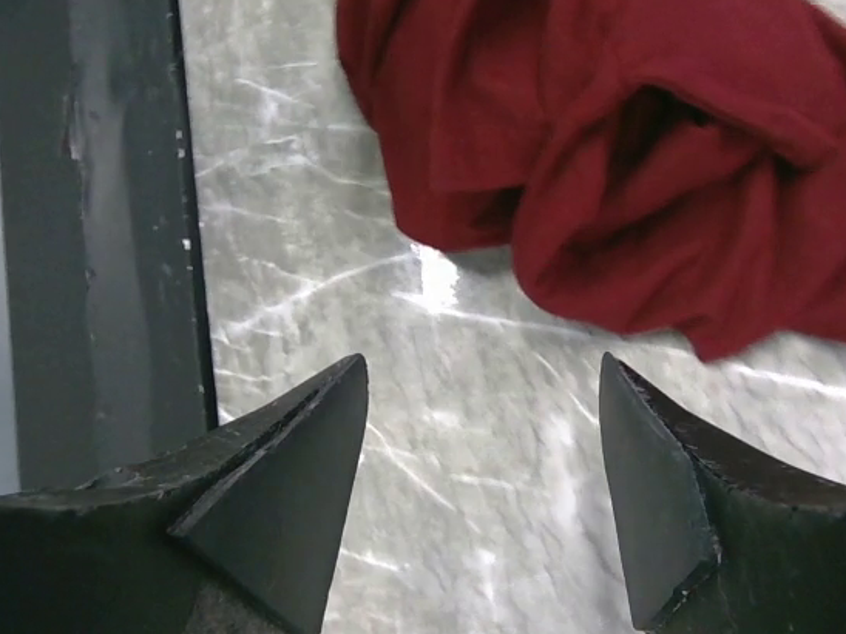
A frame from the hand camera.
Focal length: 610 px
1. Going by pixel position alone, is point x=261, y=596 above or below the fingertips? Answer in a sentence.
In the picture, point x=261, y=596 is below the fingertips.
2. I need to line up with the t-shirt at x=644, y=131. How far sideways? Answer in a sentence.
It comes to 59 millimeters to the right.
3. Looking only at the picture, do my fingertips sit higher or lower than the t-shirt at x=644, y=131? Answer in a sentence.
The fingertips are lower in the picture.
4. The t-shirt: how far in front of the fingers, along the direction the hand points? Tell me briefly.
116 millimeters from the fingertips.
